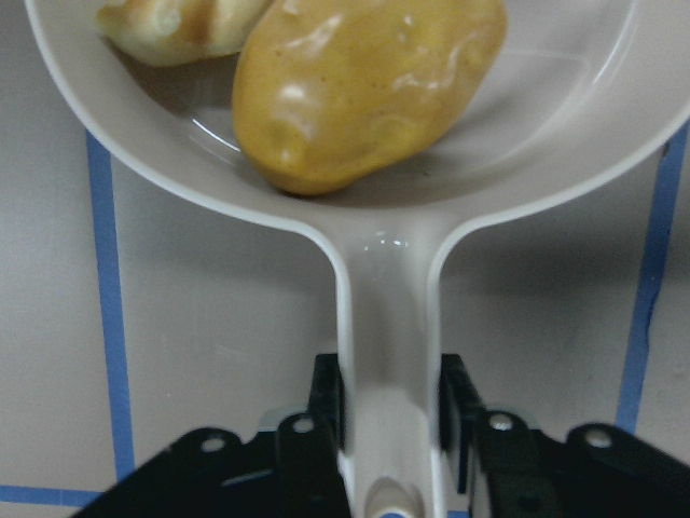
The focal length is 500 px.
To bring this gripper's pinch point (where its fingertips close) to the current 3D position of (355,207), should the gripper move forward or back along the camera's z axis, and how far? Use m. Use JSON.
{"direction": "forward", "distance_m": 0.021}

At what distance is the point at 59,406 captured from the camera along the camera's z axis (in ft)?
0.79

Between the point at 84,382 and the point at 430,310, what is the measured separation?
179mm

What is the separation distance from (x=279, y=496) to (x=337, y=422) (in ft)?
0.16

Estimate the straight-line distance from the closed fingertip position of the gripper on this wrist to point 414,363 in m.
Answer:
0.01

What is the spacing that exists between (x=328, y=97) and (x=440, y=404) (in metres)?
0.10

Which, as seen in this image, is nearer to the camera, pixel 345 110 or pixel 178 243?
pixel 345 110

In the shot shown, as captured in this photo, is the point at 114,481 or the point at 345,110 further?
the point at 114,481

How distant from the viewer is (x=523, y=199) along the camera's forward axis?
0.510 ft

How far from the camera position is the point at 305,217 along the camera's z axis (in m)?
0.16

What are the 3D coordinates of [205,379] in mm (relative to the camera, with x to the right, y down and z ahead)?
(-69, 57, 236)

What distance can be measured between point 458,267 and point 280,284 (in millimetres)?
79

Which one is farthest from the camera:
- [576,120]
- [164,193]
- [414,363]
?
[164,193]

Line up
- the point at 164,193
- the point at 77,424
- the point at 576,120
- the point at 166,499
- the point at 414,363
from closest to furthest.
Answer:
1. the point at 166,499
2. the point at 414,363
3. the point at 576,120
4. the point at 164,193
5. the point at 77,424

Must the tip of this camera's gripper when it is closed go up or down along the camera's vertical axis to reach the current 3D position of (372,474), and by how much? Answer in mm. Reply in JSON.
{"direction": "down", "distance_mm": 27}

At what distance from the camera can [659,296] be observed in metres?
0.22

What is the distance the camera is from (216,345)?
23.2 cm

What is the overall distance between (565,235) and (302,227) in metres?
0.12

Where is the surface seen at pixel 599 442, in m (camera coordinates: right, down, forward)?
(0.050, 0.037, 0.101)

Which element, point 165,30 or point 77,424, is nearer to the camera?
point 165,30

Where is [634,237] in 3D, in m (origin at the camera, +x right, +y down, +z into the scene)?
(0.120, -0.008, 0.215)

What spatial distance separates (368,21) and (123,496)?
0.456 feet

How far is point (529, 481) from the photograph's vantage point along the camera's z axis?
3.22 inches

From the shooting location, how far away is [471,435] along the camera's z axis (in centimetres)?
11.2

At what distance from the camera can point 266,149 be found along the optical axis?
16.7cm

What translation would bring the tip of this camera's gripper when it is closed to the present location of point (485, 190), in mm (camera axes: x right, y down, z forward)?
(38, -64, 29)

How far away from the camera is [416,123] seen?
0.541 feet
